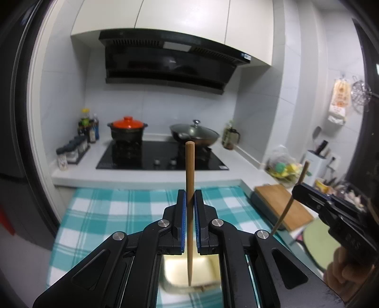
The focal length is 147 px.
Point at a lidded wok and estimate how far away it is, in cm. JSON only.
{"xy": [194, 135], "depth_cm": 81.8}
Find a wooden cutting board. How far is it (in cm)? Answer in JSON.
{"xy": [282, 203], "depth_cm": 55.9}
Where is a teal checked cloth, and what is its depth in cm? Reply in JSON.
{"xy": [106, 213], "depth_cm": 47.4}
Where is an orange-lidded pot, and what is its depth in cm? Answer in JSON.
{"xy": [127, 130], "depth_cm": 73.8}
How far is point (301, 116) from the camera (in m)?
0.740
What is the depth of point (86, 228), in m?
0.382
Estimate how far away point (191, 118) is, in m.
1.161
